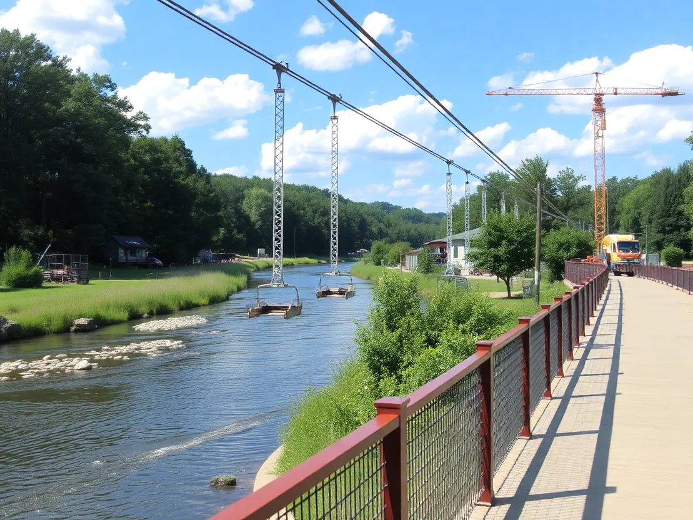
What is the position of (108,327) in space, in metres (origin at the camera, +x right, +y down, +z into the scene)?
(-11.50, 3.28, 32.52)

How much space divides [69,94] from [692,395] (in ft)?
231

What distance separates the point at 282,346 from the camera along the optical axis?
25245 mm

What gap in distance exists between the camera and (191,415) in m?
15.3

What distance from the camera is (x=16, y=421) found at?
591 inches

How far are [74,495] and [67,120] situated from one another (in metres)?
59.1

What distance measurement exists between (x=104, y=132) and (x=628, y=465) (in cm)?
6880

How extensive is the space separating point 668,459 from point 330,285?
191ft

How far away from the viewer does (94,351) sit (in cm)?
2456

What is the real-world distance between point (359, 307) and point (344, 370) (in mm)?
23875

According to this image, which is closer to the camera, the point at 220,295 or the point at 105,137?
the point at 220,295

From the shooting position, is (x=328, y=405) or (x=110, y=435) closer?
(x=328, y=405)

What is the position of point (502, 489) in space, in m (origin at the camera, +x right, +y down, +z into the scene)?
(1.32, 1.95, 5.74)

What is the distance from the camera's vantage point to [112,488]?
1073cm

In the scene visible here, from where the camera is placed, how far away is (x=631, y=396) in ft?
31.4

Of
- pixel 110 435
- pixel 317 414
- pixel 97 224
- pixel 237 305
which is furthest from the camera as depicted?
pixel 97 224

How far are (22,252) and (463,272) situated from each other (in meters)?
45.1

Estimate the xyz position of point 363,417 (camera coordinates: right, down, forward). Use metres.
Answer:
(0.24, 2.28, 9.81)

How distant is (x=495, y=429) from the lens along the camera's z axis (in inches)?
233

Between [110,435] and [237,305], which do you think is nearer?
[110,435]

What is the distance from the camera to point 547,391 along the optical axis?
9572 mm

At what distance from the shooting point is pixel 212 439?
13.3 metres

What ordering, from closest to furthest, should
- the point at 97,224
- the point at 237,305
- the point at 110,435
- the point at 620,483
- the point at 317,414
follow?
the point at 620,483, the point at 317,414, the point at 110,435, the point at 237,305, the point at 97,224
